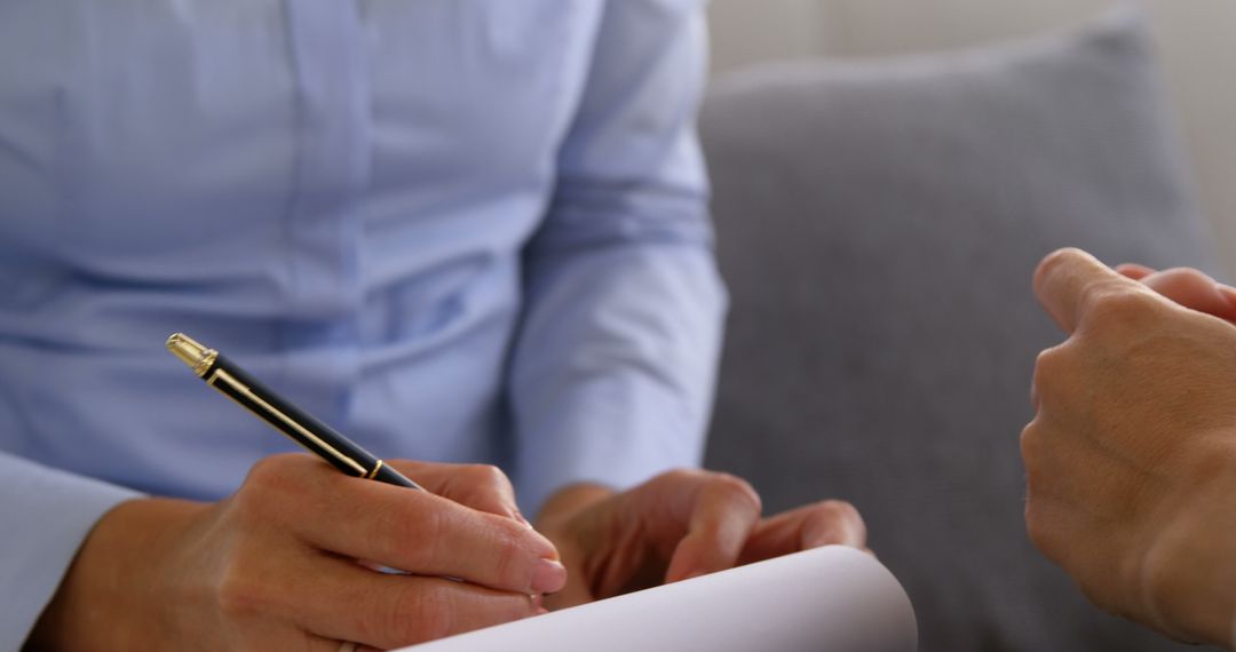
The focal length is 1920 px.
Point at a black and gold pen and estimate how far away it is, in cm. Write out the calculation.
Pixel: (283, 413)
Edges: (167, 339), (419, 486)
Apparent size = √((419 - 167)² + (486 - 339)²) = 292 px
True size ≈ 7.8 cm
Distance = focal length × true size / apparent size = 1920 × 7.8 / 292 = 51.3 cm
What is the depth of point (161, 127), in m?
0.663
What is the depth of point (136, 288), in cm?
69.7
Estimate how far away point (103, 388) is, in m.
0.689
